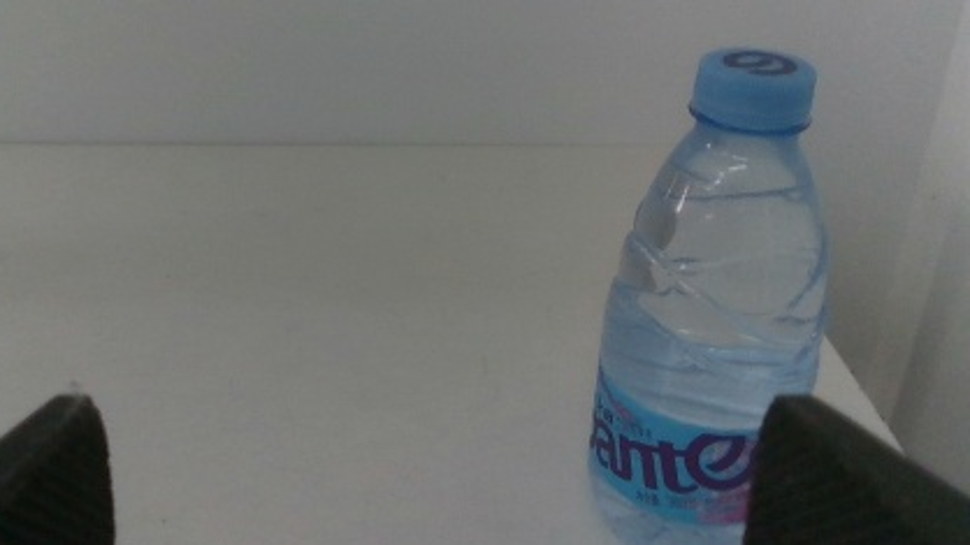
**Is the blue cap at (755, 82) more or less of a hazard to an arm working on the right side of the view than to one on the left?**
more

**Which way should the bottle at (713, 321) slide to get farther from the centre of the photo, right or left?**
right

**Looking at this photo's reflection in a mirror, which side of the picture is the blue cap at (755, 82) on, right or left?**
left

